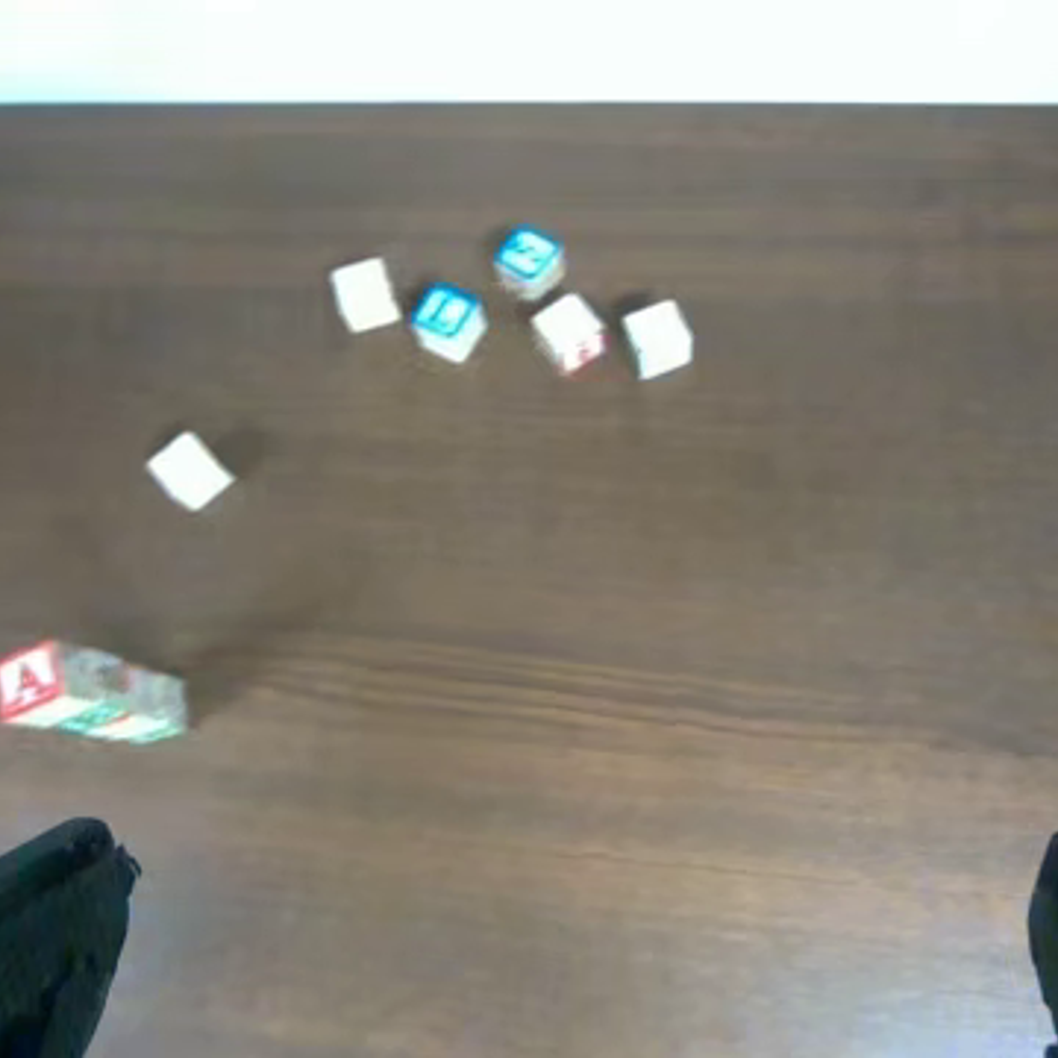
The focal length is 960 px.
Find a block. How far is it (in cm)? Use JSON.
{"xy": [69, 689], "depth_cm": 44.0}
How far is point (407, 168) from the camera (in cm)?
66.1
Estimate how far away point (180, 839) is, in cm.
52.7
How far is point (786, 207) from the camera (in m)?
0.626
